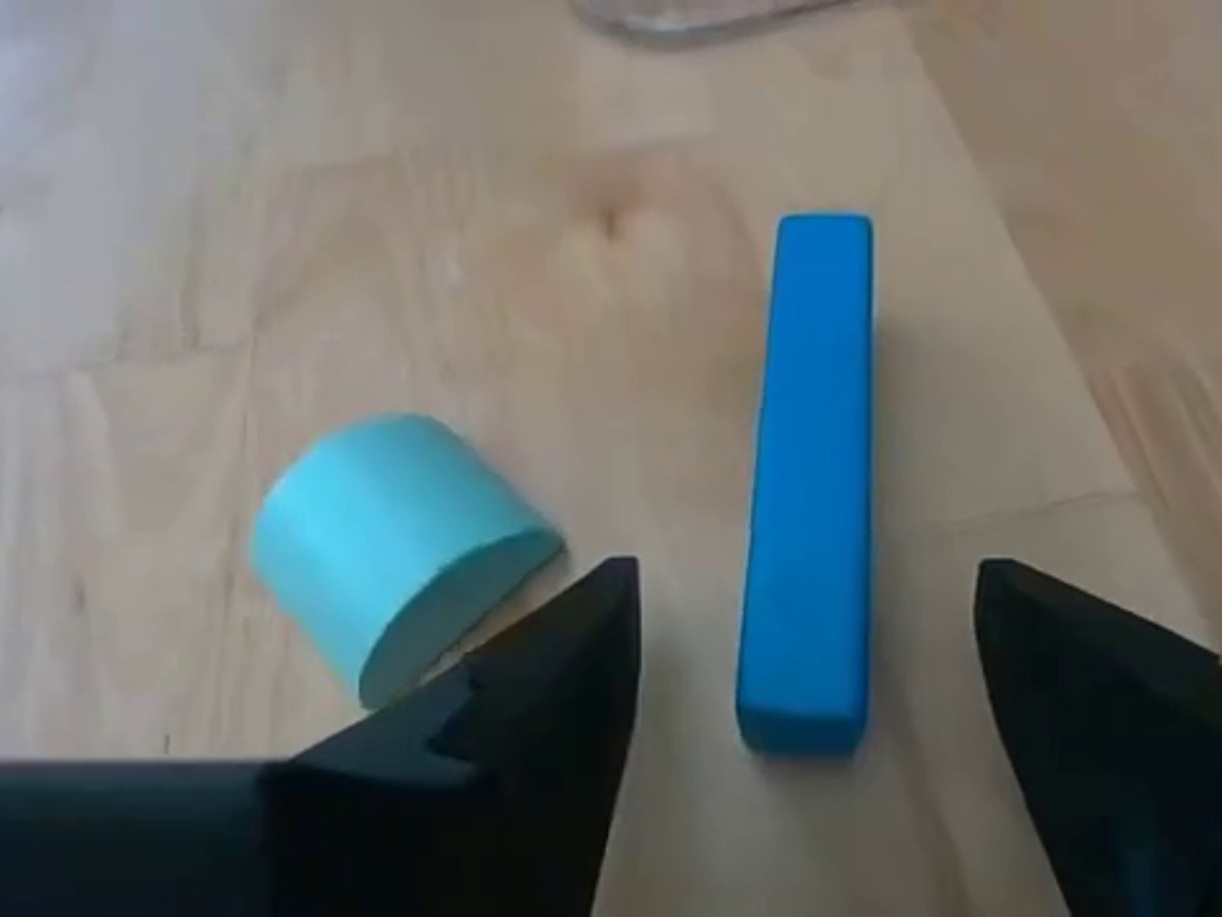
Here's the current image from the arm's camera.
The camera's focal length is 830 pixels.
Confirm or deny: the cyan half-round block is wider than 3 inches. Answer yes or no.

no

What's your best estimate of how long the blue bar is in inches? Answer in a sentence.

Tip to tip, the blue bar measures about 3.0 inches.

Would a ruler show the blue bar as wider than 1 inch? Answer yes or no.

no

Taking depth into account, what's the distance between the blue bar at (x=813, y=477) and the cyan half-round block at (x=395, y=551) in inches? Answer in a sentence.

The blue bar and the cyan half-round block are 2.2 inches apart.

